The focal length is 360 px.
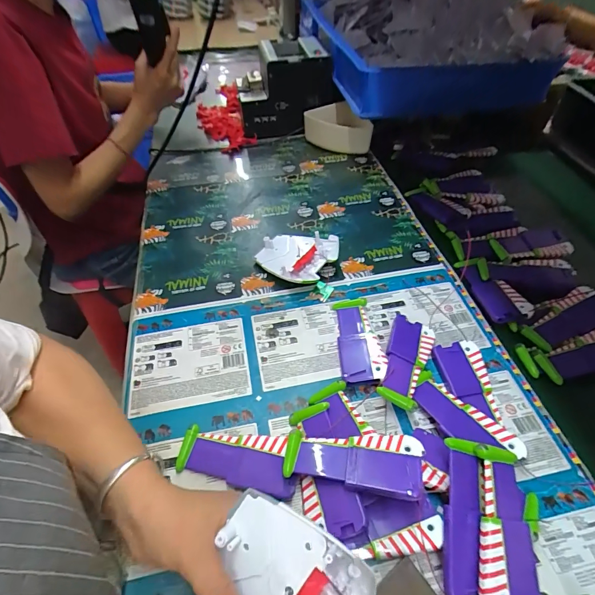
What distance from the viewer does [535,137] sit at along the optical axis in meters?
0.816

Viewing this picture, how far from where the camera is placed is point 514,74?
607 millimetres

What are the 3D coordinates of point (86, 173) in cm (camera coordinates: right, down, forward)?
(-40.5, -23.8, 69.6)

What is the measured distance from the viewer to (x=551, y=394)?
0.414 m

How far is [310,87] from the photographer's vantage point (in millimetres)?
697

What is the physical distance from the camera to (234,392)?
1.336 feet

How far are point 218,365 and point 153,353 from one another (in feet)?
0.269

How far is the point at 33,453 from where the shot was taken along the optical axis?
230 mm

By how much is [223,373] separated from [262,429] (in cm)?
8.0

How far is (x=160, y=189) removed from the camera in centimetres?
65.0

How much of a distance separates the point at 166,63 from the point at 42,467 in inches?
22.24

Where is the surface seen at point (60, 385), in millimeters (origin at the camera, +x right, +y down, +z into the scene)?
(-210, 78, 322)

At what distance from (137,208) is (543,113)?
879 mm

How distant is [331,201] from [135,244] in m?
0.420

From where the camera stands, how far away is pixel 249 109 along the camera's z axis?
28.16 inches

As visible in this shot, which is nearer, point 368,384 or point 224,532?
point 224,532

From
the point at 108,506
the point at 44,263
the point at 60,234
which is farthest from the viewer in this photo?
the point at 44,263

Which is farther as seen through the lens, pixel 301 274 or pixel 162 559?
pixel 301 274

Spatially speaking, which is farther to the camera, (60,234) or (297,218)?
(60,234)

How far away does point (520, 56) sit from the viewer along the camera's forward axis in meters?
0.594

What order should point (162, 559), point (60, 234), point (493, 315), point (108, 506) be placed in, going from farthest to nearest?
point (60, 234) > point (493, 315) > point (108, 506) > point (162, 559)

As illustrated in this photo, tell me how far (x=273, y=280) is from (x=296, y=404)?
0.596 feet

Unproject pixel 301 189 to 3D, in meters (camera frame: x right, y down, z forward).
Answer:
(0.008, -0.192, 0.646)
